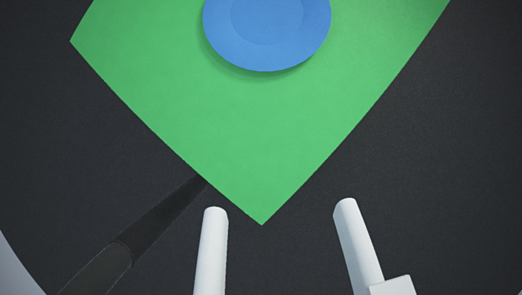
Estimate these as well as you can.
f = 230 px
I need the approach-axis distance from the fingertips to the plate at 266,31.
0.326 meters
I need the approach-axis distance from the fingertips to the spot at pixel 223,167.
0.228 meters
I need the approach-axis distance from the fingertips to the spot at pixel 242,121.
0.261 meters
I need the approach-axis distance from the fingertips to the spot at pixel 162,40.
0.355 meters
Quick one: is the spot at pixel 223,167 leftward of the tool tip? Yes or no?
yes
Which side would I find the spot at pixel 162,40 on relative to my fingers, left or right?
left
